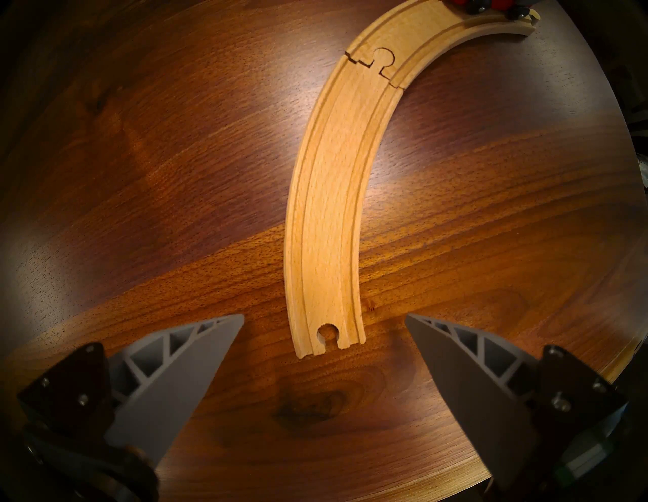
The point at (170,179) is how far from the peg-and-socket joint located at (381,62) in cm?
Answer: 13.8
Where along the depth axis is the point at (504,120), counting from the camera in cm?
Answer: 13.8
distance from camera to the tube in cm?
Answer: no tube in this image
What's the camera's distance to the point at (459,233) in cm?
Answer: 14.3
